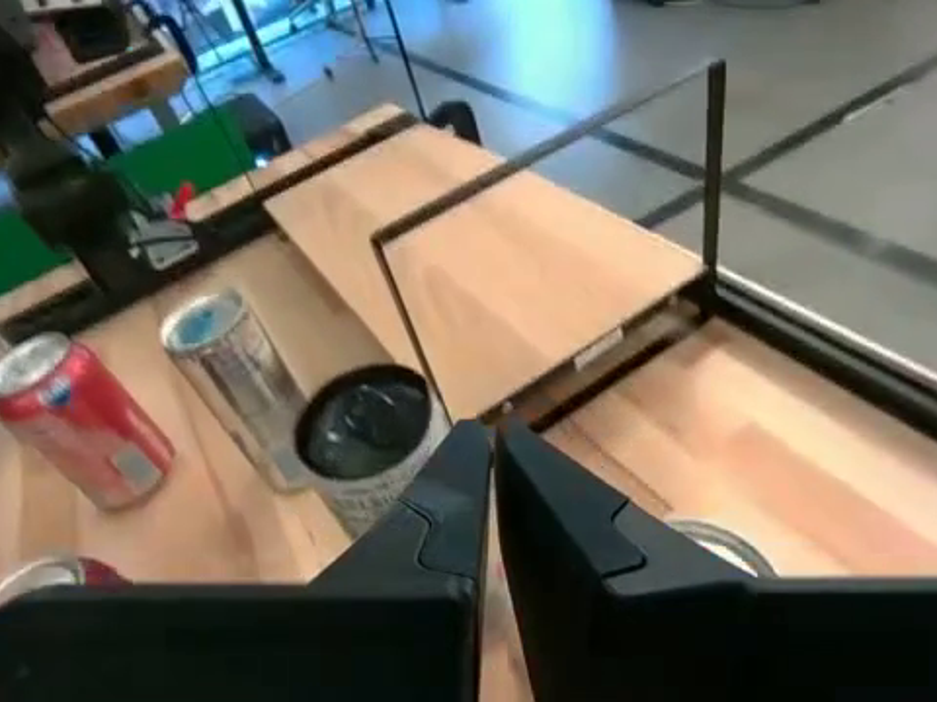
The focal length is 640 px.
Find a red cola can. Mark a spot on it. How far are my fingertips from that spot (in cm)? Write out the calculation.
Where the fingertips would meet: at (502, 453), depth ≈ 10.9 cm
Red cola can: at (61, 400), depth ≈ 38.6 cm
Forward = object depth − fingertip depth = 38.6 − 10.9 = 27.7 cm
Right of the fingertips ≈ -24.2 cm
Down from the fingertips ≈ 1.5 cm
Total distance = √(forward² + right² + down²) = √(27.7² + (-24.2)² + 1.5²) = 36.8 cm
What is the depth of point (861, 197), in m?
1.75
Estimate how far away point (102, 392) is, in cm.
40.9
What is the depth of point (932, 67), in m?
2.13
